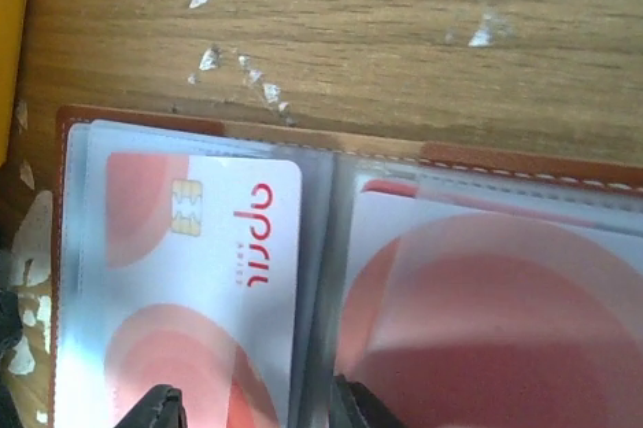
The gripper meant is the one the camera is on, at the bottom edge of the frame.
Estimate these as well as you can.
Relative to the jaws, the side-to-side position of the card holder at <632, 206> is 5.0 cm right.
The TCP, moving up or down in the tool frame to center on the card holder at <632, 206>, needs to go 4.3 cm up.
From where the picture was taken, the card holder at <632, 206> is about 7.1 cm away.
